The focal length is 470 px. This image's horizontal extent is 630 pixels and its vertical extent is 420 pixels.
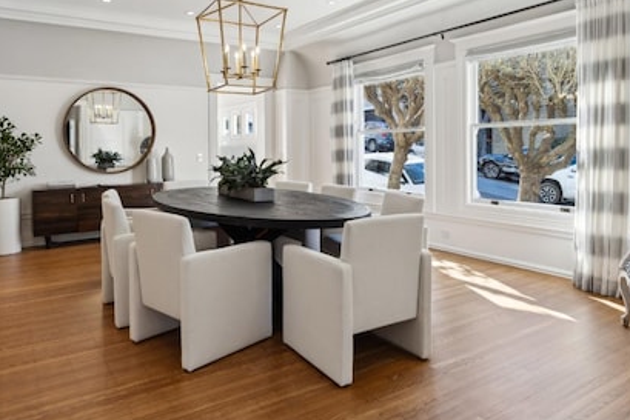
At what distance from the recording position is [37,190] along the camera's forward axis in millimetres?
5414

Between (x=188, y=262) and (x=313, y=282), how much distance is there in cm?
65

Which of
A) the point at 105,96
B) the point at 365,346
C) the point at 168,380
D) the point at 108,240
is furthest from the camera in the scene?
the point at 105,96

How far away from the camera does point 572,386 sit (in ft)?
7.94

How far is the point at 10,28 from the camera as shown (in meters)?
5.26

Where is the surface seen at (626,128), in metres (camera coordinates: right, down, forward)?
(2.38, -0.63, 3.60)

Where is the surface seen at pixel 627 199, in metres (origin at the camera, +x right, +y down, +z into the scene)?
(2.40, -0.10, 3.68)

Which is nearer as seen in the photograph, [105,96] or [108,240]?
[108,240]

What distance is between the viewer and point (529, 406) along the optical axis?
2246mm

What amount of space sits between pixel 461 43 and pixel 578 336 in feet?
10.2

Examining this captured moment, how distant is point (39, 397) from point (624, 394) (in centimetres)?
277

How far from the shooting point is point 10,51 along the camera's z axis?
17.4 ft

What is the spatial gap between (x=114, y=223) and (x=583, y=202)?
367 centimetres

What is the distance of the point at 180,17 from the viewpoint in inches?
227

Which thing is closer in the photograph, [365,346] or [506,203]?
[365,346]

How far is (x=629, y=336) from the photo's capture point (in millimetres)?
3021

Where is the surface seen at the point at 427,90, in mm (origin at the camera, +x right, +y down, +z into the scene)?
(1287, -1389, 5313)

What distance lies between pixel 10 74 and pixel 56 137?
2.89 ft

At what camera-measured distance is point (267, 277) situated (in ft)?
9.27

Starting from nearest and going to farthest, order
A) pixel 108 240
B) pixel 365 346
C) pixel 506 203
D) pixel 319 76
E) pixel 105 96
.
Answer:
pixel 365 346 < pixel 108 240 < pixel 506 203 < pixel 105 96 < pixel 319 76

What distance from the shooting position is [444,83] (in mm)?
5140

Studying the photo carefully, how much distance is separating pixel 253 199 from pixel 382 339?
4.20 ft

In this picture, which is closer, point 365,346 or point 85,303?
point 365,346
